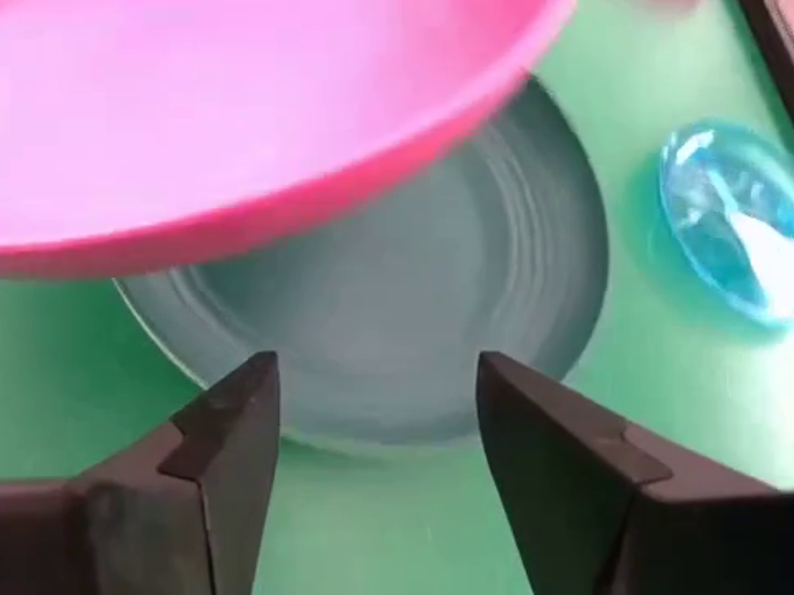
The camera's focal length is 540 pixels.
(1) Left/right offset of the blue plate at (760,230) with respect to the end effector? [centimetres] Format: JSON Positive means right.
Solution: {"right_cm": 28}
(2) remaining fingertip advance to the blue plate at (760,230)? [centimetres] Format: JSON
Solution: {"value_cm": 26}
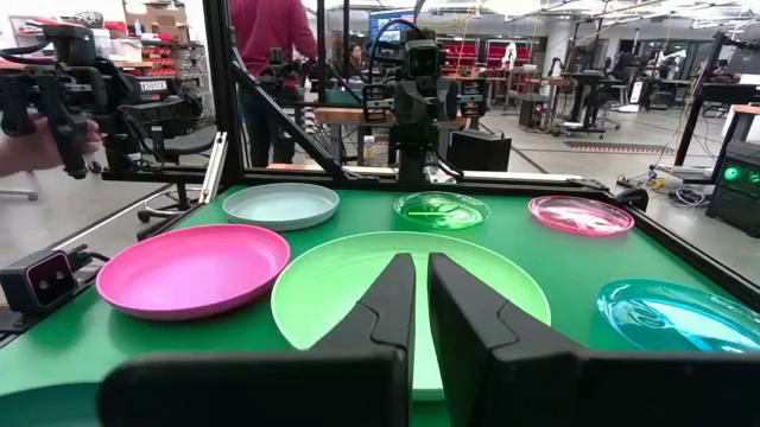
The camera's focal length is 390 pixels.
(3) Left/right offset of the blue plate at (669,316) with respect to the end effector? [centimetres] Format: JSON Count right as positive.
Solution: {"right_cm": 28}
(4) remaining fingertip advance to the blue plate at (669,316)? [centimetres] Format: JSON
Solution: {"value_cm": 23}
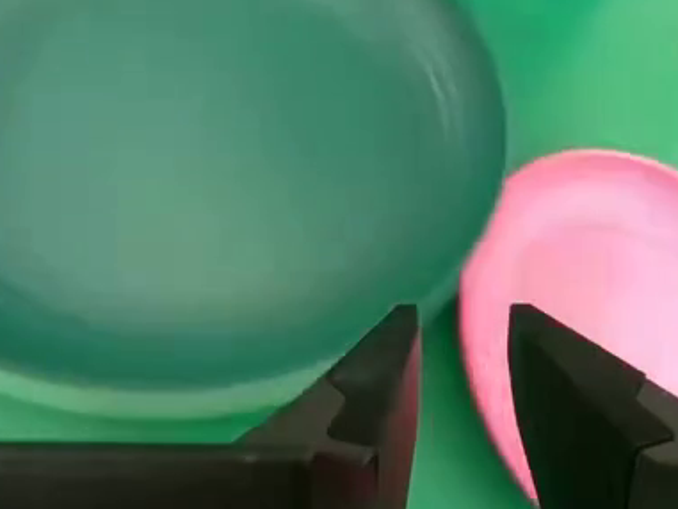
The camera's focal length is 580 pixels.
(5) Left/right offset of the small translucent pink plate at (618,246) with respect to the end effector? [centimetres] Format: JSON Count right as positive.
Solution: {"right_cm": 10}
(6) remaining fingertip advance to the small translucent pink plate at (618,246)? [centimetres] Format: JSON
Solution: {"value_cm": 18}
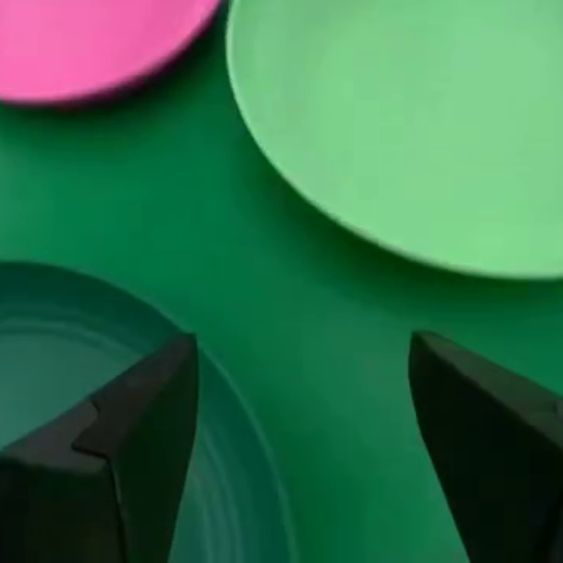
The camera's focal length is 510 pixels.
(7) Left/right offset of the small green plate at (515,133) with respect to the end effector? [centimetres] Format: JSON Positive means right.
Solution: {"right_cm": 12}
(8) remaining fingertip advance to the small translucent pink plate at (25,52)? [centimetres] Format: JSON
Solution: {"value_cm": 24}
